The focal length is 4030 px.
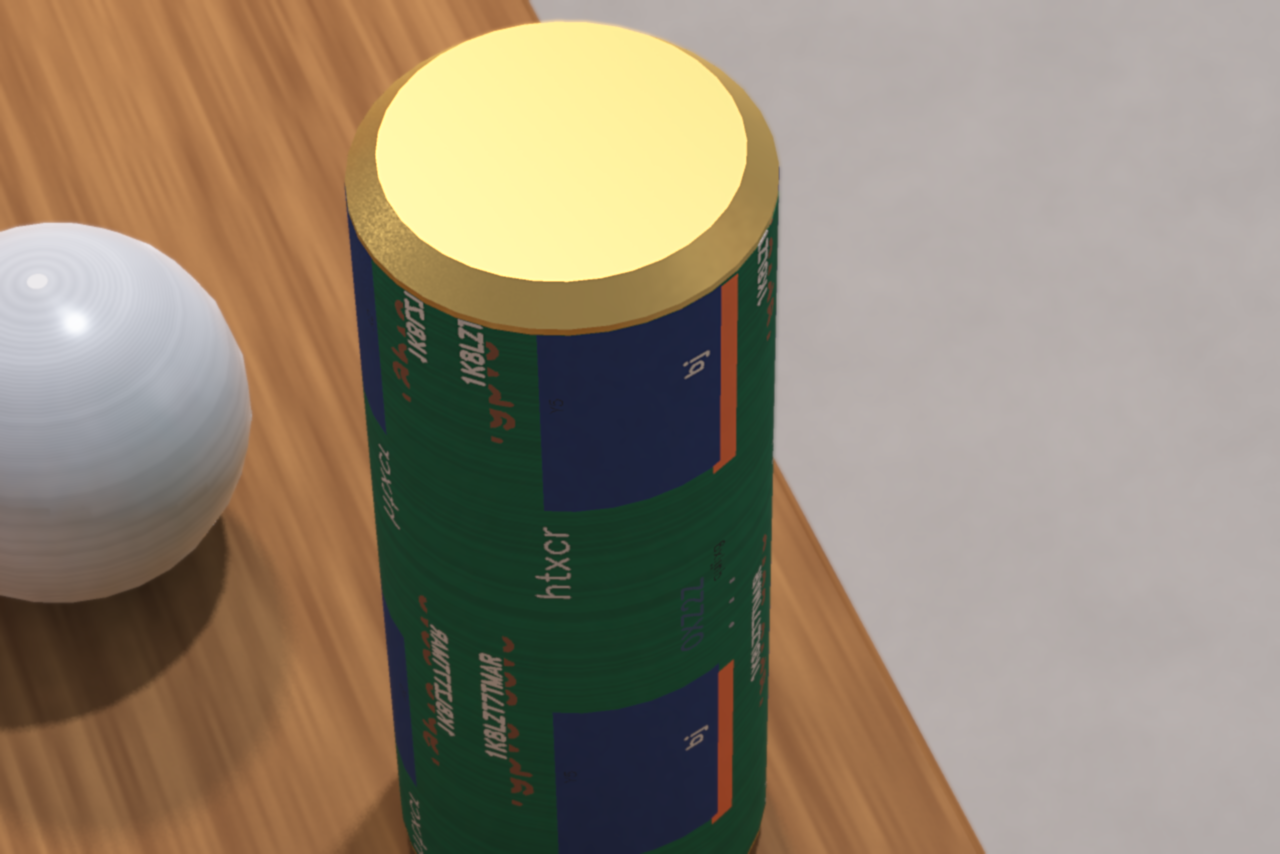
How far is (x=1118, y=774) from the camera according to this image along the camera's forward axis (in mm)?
1339

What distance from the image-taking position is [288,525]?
2.048 feet

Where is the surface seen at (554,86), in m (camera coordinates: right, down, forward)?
(-0.011, -0.042, 0.495)

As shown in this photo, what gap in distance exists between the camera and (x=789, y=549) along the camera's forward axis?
620 millimetres

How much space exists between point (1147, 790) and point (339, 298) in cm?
72.6

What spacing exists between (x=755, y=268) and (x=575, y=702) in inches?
2.84

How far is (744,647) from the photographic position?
1.765 feet

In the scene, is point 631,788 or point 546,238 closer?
point 546,238

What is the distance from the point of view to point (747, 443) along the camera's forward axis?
1.664ft

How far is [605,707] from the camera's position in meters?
0.527

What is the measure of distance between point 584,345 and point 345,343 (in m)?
0.179

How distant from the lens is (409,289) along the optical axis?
478 millimetres

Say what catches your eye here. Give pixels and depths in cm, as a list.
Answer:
- can (571,439): 48.7 cm

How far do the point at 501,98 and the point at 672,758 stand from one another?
0.099m

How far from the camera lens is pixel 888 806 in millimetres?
587

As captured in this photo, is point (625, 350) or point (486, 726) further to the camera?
point (486, 726)

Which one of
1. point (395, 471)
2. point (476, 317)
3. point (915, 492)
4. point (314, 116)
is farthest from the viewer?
point (915, 492)

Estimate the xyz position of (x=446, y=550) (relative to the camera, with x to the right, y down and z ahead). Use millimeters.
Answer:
(-25, 16, 511)
